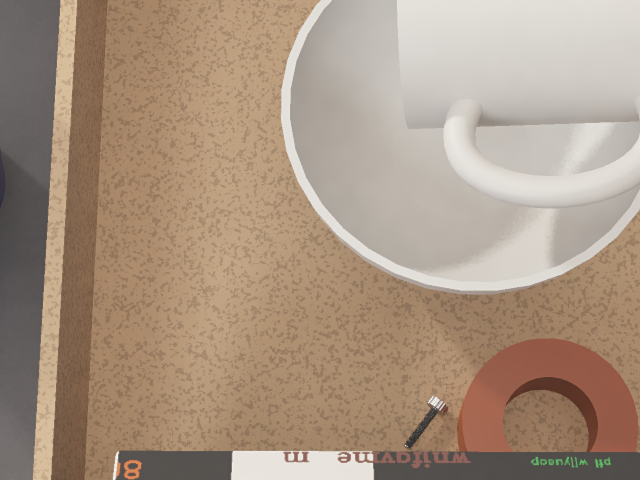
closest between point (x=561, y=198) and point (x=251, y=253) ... point (x=561, y=198)
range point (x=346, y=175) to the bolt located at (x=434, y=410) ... 9 centimetres
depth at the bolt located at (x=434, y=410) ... 56 centimetres
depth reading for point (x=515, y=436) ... 56 centimetres
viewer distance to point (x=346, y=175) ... 58 centimetres
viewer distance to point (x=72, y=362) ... 52 centimetres
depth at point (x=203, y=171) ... 59 centimetres
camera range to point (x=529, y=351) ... 55 centimetres
